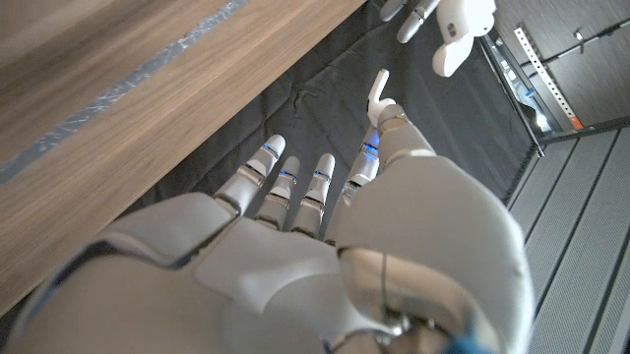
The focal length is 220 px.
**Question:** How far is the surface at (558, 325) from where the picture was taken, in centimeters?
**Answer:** Approximately 104.8 centimeters.

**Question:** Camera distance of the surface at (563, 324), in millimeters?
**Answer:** Maybe 1038 millimeters.

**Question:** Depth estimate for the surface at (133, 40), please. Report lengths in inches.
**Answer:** 7.5 inches or so.

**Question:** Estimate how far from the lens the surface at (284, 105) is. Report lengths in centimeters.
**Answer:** It's about 54.3 centimeters away.

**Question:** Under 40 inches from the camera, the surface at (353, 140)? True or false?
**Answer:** true

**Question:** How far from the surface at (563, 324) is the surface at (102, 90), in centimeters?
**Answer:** My estimate is 174.1 centimeters.

